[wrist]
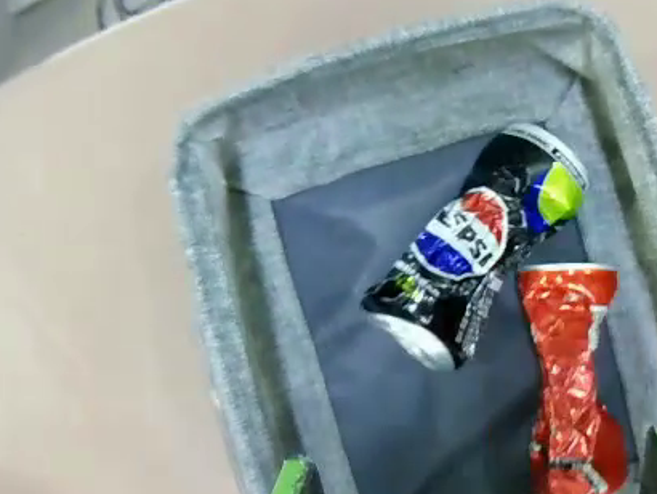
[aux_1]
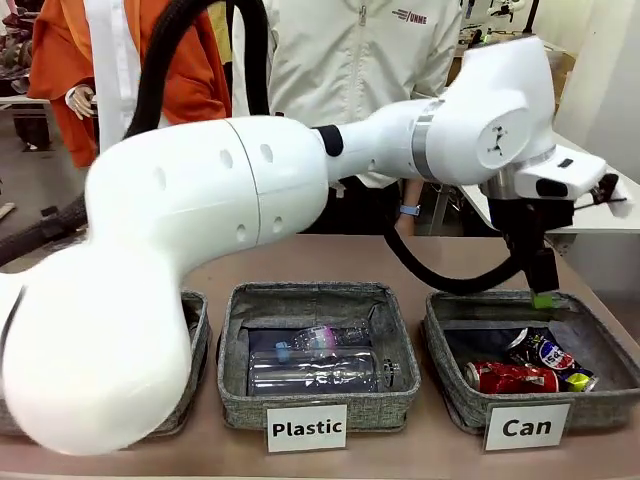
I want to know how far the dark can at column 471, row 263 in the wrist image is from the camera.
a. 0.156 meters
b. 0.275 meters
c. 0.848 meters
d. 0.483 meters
b. 0.275 meters
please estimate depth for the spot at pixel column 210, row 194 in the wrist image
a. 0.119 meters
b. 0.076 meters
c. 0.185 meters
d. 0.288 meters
d. 0.288 meters
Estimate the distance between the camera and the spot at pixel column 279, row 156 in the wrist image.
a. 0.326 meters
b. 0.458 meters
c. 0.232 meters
a. 0.326 meters
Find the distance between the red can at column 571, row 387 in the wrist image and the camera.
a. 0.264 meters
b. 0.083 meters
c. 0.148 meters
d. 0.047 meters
a. 0.264 meters
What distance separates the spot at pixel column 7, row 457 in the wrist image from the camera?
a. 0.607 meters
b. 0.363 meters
b. 0.363 meters
